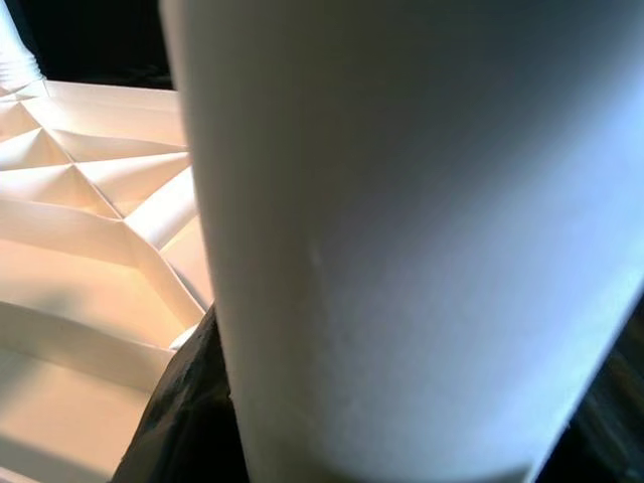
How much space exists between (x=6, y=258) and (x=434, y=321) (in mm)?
248

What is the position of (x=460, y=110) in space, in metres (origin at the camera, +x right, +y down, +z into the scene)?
(0.014, -0.013, 0.040)

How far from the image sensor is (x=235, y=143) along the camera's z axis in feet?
0.159

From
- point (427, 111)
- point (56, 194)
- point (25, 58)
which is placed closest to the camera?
point (427, 111)

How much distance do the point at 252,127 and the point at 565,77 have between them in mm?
33

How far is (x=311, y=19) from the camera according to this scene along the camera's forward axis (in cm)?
4.0

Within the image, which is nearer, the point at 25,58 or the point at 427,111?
the point at 427,111

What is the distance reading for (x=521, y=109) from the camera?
4.1cm

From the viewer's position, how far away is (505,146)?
0.042m

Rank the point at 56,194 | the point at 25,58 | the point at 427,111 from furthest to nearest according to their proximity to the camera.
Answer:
the point at 25,58, the point at 56,194, the point at 427,111

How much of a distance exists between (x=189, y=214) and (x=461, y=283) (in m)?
0.228

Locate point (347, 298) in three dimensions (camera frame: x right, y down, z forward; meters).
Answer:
(0.003, 0.007, 0.049)

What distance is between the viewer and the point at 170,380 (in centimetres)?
6.3

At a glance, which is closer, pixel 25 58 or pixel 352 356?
pixel 352 356

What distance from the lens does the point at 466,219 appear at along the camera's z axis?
1.75 inches

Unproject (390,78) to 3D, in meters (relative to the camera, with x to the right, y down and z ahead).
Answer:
(0.007, -0.016, 0.040)

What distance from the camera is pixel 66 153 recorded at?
0.292 m

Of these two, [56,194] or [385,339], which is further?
[56,194]

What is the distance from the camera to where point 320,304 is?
5.0cm

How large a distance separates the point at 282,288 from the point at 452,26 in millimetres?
34

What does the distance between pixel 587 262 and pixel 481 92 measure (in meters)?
0.026

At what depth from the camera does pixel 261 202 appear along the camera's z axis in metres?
0.049
